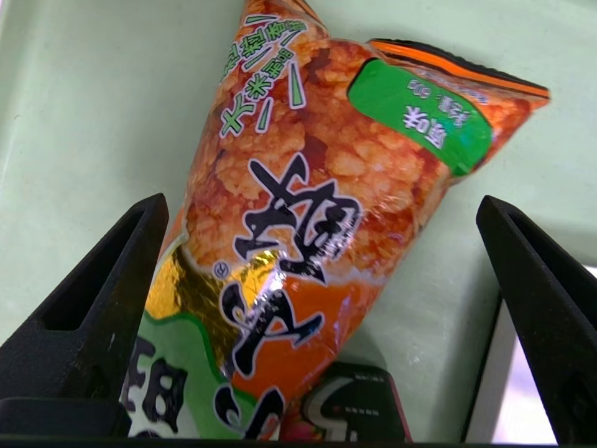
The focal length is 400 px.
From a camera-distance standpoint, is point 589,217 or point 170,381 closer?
point 170,381

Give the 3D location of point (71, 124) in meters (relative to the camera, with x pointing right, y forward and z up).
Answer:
(-0.093, 0.161, 0.041)

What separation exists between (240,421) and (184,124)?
11.1 centimetres

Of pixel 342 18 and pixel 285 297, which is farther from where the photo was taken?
pixel 342 18

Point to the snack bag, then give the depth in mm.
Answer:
(314, 205), 103 mm

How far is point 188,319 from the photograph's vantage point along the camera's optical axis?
109mm

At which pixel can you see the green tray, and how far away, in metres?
(40,124), 0.162 metres

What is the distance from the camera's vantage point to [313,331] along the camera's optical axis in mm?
105

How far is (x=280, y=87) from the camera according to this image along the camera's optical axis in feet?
0.363

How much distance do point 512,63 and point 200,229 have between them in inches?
4.98

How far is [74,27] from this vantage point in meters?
0.155

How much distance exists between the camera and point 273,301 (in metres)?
0.102

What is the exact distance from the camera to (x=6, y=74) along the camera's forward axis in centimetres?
16.0

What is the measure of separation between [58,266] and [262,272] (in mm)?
117

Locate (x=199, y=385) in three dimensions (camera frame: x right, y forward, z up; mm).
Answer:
(-26, 105, -43)

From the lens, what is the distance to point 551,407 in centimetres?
8.3

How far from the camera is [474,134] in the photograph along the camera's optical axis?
0.112 m

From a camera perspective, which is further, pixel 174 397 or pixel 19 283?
pixel 19 283

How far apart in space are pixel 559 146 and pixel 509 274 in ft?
0.263
